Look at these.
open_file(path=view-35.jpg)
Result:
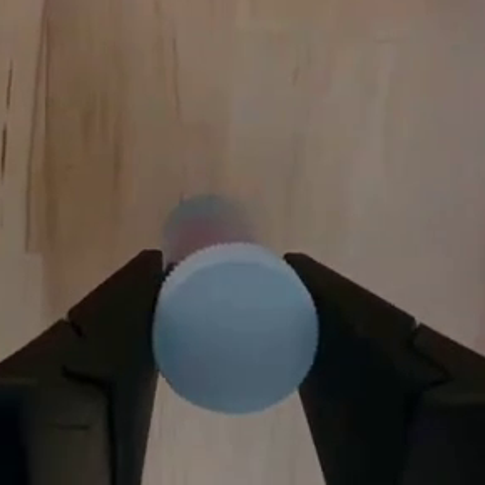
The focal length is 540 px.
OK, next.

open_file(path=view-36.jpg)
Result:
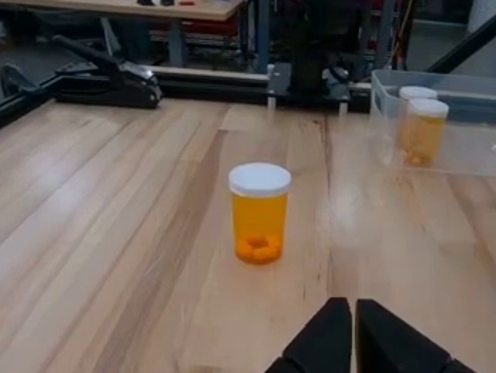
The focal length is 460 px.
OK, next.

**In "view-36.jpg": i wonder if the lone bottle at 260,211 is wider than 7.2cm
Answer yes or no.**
No.

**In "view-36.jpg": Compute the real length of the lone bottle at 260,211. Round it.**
8cm.

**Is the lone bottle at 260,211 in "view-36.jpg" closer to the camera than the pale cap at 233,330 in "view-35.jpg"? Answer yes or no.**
No.

